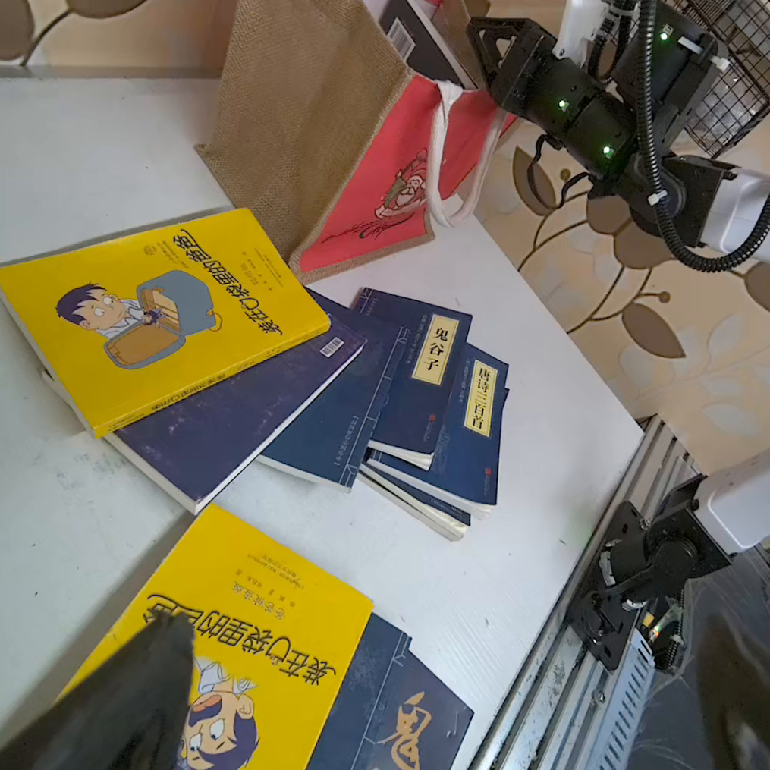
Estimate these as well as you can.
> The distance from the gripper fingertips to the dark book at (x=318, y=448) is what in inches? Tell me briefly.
Estimated at 13.8 inches.
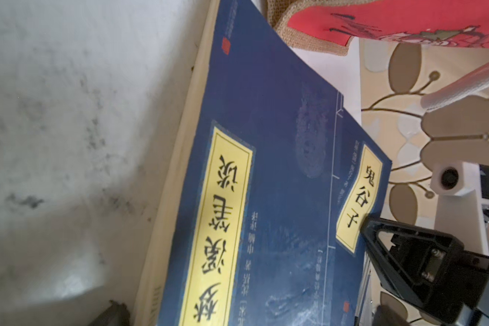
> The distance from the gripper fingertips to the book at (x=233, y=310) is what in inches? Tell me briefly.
Estimated at 0.7 inches.
